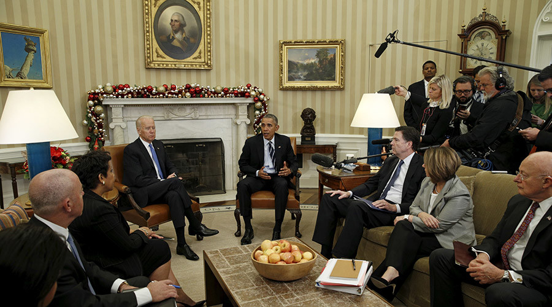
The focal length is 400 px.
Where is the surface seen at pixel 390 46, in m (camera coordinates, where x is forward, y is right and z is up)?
(6.55, 1.89, 1.77)

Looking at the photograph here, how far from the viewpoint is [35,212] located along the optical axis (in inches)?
75.9

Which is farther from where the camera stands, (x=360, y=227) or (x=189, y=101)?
(x=189, y=101)

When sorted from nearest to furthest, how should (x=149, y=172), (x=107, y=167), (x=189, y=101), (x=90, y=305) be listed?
(x=90, y=305)
(x=107, y=167)
(x=149, y=172)
(x=189, y=101)

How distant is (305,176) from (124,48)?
3543mm

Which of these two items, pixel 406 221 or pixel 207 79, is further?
pixel 207 79

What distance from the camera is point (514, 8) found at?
19.0 feet

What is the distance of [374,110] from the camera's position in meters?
4.50

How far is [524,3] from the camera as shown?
5715 mm

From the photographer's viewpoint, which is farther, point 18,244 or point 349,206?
point 349,206

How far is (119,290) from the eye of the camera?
2158 millimetres

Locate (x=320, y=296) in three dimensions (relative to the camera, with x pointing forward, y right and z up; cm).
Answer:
(226, 25, -82)

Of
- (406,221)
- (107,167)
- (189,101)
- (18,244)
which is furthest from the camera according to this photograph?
(189,101)

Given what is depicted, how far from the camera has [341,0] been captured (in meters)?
6.58

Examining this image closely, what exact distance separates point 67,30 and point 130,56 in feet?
2.92

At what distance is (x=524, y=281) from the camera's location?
2137 millimetres

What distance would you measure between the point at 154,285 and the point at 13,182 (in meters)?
3.66

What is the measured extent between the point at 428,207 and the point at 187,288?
205cm

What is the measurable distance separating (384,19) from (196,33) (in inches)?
120

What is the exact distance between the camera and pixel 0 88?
16.4 ft

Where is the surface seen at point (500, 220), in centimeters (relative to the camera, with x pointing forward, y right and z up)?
(286, 161, -48)

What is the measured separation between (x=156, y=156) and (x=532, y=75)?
207 inches

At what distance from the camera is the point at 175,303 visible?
6.89 ft
